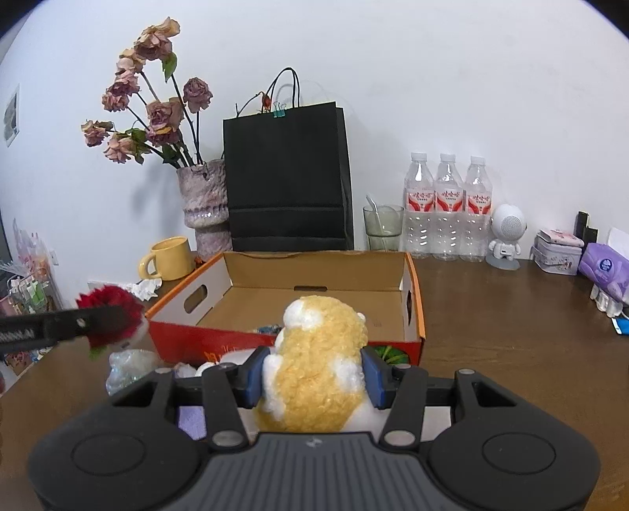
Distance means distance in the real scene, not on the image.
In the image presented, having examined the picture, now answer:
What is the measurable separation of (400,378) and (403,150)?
1.945ft

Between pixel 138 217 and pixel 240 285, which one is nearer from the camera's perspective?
pixel 240 285

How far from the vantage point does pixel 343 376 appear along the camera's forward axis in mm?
111

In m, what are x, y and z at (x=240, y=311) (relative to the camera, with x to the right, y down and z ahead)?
(-0.125, 0.046, 0.473)

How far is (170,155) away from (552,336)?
825 millimetres

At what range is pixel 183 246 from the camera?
617 millimetres

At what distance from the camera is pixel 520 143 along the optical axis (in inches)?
18.54

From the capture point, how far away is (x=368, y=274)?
0.48 metres

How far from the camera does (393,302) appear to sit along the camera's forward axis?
1.495 feet

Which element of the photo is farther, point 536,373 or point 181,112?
point 181,112

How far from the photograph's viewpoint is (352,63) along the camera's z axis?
50.0 centimetres

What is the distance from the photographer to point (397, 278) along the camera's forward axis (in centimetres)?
47.4

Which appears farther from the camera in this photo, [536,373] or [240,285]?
[240,285]

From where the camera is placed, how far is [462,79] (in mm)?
451

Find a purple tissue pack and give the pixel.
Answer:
(606, 271)

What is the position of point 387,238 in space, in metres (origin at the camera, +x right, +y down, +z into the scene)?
(0.149, -0.094, 0.594)

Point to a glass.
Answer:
[383, 228]

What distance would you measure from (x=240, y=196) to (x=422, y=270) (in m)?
0.41

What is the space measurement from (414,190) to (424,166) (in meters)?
0.06
